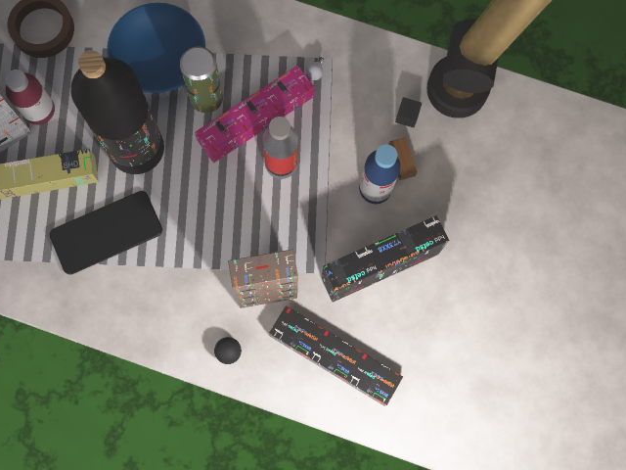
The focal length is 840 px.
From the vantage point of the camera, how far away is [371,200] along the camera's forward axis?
1.296 metres

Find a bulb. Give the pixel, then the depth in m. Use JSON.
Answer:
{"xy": [315, 69], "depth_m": 1.335}

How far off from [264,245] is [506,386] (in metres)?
0.420

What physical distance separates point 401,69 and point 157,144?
413mm

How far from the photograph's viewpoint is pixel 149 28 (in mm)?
1364

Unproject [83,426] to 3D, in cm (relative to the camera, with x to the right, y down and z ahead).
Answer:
(-52.7, 44.0, 192.7)

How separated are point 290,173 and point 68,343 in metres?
0.923

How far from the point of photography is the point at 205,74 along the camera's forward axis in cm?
121.3

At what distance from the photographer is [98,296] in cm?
126.7

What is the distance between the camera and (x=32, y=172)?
126.9cm

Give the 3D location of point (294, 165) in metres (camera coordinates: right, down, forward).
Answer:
(-0.028, -0.106, 1.292)

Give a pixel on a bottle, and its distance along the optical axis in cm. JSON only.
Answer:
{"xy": [117, 113], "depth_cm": 108.6}

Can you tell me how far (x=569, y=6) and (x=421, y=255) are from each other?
50.79 inches

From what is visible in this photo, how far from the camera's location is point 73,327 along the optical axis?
4.117ft

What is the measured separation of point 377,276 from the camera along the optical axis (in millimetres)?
1222

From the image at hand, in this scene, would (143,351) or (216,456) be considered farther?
(216,456)

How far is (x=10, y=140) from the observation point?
1304 millimetres
